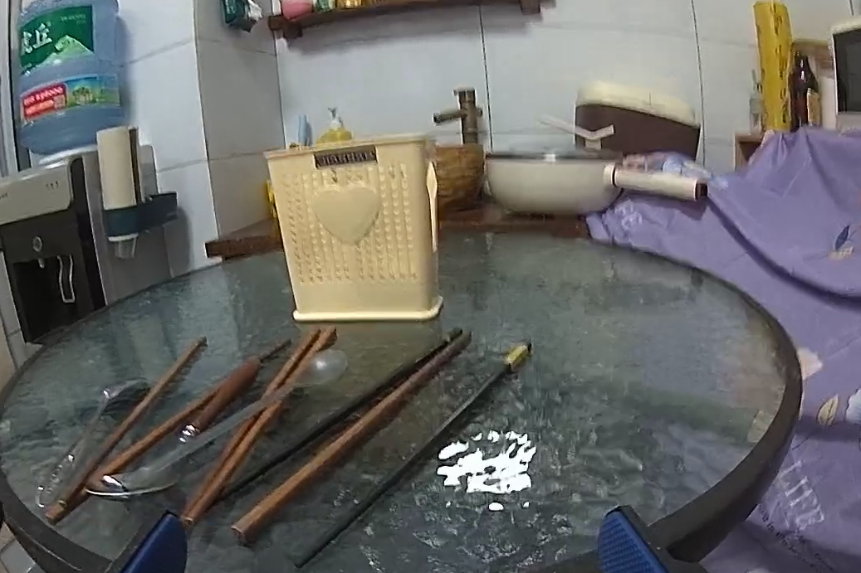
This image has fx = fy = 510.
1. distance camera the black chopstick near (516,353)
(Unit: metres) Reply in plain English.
About 0.348 m.
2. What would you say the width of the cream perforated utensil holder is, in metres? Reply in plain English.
Something like 0.137 m.
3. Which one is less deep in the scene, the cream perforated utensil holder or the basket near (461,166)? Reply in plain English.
The nearer one is the cream perforated utensil holder.
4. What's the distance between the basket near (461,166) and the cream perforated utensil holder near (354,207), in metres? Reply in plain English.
The distance is about 0.651 m.
